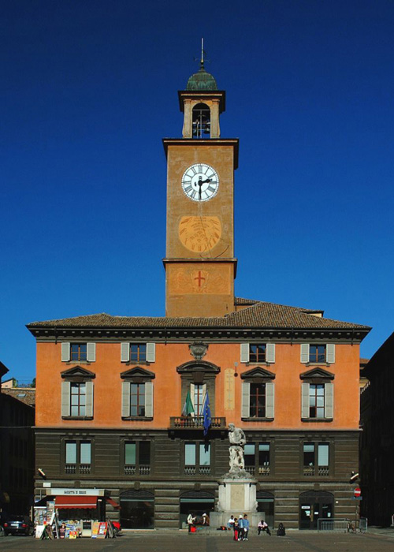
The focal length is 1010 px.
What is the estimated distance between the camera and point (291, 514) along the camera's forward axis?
71750 mm

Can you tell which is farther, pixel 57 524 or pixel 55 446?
pixel 55 446

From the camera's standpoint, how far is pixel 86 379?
74.1 meters

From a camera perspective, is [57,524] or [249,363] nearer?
[57,524]

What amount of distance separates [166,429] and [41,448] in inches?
360

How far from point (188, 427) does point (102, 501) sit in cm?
832

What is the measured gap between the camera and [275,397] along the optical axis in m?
73.6

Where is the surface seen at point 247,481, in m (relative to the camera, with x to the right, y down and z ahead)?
(3.12, 12.60, 62.16)

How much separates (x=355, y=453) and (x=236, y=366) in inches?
417

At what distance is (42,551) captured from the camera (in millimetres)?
46562

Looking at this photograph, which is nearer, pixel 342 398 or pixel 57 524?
pixel 57 524

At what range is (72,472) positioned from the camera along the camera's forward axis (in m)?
73.0

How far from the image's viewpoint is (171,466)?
72.9 meters

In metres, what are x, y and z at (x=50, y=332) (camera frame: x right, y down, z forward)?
(-10.89, 4.18, 75.06)

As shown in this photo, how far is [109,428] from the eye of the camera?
73.2 metres

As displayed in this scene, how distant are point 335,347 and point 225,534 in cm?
1945

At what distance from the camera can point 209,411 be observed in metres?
72.1

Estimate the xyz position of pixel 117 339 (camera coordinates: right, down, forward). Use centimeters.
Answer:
(-592, 470, 7500)

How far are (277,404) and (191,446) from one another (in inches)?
276

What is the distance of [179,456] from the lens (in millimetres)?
73062

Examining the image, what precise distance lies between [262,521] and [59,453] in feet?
57.7
